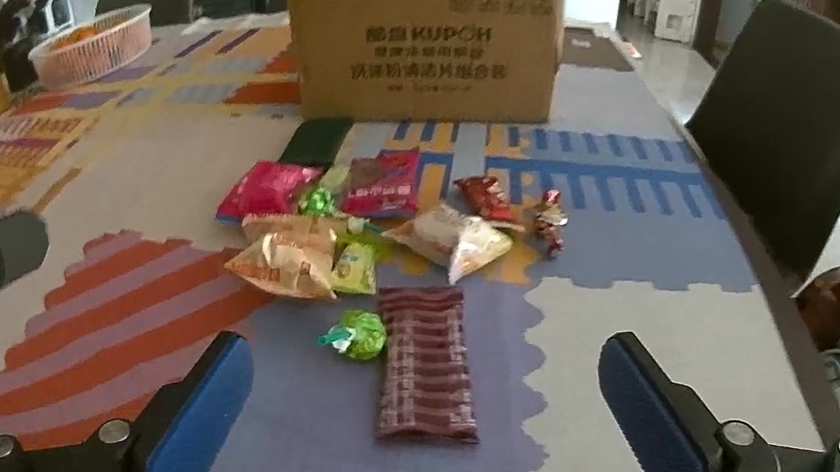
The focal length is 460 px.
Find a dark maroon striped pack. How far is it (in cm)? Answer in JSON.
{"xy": [428, 365], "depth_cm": 21.3}
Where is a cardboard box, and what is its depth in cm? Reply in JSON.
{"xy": [428, 46], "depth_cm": 37.2}
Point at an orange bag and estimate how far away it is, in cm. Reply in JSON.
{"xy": [285, 260], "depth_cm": 23.3}
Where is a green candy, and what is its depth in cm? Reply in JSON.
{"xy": [362, 336], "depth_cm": 21.5}
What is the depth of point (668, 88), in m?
2.394
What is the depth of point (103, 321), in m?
0.234
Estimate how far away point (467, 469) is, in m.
0.175
